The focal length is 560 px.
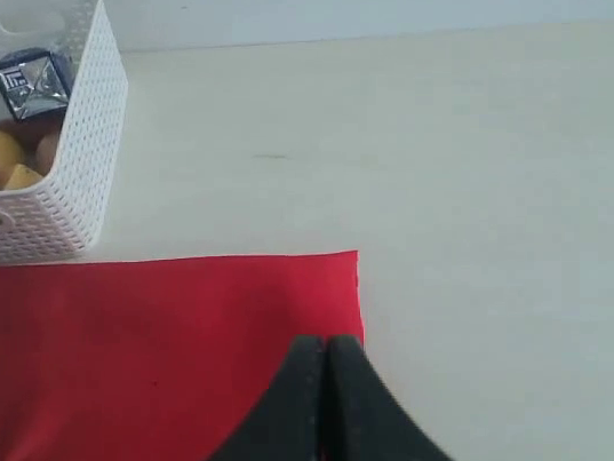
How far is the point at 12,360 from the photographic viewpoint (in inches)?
14.22

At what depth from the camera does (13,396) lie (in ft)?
1.148

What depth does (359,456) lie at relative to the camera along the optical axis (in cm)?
7.4

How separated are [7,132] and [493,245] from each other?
14.37 inches

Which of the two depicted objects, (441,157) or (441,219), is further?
(441,157)

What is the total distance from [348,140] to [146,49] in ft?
0.737

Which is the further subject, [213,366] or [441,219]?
[441,219]

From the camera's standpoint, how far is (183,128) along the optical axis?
478 mm

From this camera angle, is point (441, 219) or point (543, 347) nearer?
point (543, 347)

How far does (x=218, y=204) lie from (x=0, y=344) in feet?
0.556

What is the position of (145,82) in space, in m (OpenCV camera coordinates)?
(-0.146, -0.133, 0.513)

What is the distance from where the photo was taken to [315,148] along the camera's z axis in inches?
17.92

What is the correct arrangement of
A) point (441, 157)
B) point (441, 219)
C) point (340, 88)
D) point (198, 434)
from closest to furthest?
point (198, 434), point (441, 219), point (441, 157), point (340, 88)

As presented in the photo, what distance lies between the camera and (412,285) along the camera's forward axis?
0.380 meters

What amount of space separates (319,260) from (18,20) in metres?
0.335

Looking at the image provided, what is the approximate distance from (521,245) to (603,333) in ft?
0.246

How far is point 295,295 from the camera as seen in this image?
0.362 m

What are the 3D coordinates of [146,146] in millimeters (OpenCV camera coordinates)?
(-132, -69, 469)

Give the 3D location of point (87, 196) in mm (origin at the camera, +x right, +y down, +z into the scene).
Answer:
(-154, -24, 401)

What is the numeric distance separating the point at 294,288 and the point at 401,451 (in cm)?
29.0

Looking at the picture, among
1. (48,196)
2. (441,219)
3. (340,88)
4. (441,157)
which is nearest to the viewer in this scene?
(48,196)

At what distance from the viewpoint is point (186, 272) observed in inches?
14.96

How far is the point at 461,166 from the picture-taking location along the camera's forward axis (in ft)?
1.420
